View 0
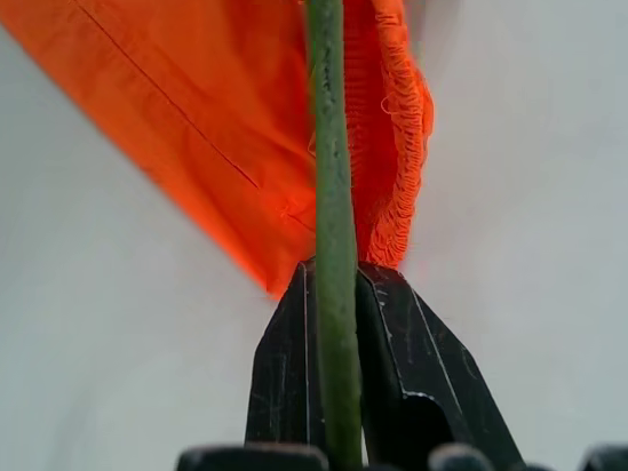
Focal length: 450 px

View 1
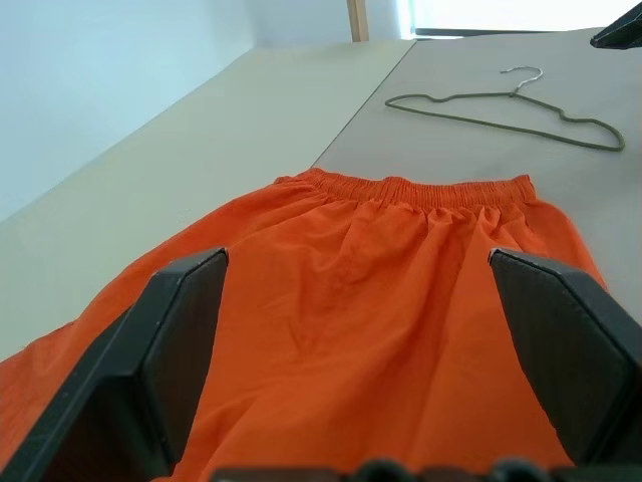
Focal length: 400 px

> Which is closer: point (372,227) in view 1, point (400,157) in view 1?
Point (372,227) in view 1
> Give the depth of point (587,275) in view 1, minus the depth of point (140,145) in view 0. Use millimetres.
-114 millimetres
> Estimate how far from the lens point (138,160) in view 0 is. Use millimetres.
189 millimetres
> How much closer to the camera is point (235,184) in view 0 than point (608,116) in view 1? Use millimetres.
243 millimetres
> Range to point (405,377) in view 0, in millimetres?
60 millimetres
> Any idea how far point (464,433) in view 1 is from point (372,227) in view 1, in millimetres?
173 millimetres
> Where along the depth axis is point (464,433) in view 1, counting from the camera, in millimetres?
201 millimetres
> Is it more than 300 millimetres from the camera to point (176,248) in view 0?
No
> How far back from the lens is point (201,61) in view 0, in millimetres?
186 millimetres
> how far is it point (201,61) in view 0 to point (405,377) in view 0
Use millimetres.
166 millimetres
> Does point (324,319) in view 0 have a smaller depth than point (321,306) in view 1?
Yes
